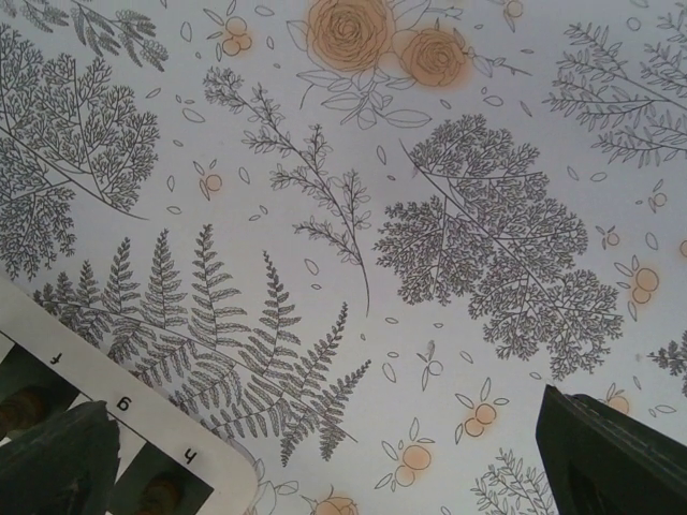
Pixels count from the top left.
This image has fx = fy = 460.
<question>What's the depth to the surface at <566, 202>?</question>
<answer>~214 millimeters.</answer>
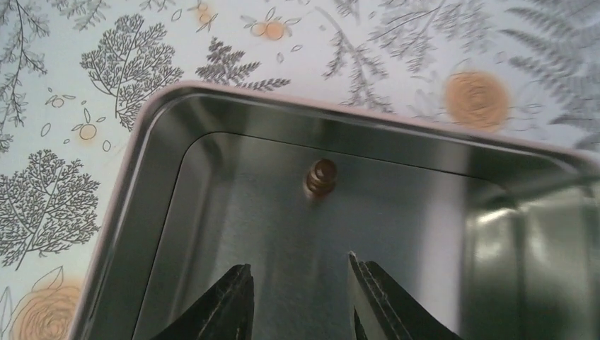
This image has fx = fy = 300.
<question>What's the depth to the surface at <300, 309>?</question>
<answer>~147 millimeters.</answer>
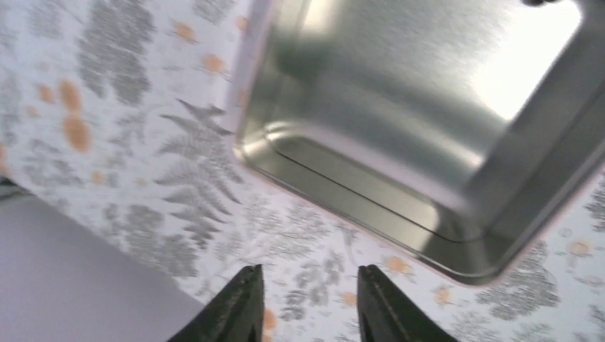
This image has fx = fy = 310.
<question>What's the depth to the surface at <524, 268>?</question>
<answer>~221 millimeters.</answer>
